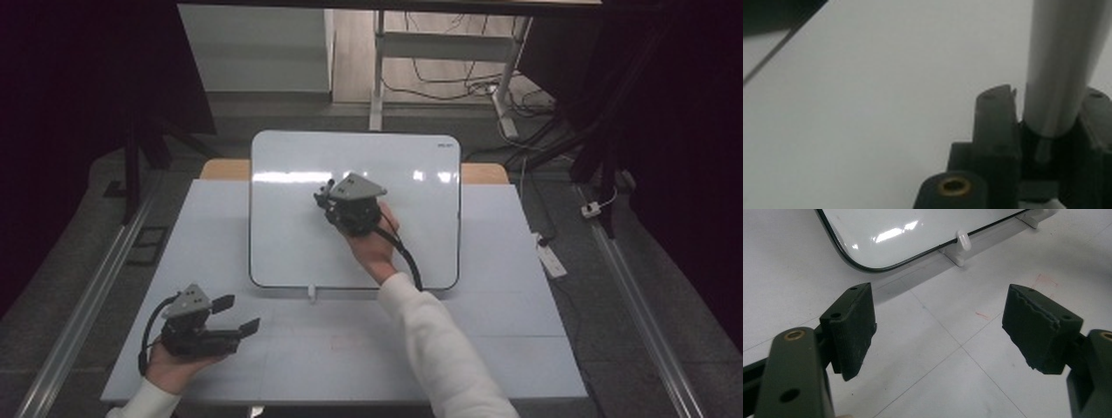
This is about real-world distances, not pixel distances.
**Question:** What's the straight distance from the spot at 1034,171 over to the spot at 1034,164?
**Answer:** around 2 millimetres

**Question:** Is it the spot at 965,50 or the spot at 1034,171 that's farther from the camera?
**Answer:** the spot at 965,50

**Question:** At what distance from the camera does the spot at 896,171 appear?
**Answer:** around 142 millimetres

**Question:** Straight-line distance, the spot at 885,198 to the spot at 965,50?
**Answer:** around 57 millimetres

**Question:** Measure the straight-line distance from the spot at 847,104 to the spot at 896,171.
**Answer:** around 39 millimetres

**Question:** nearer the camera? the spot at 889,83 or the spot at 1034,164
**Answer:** the spot at 1034,164

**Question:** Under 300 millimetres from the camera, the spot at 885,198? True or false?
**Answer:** true

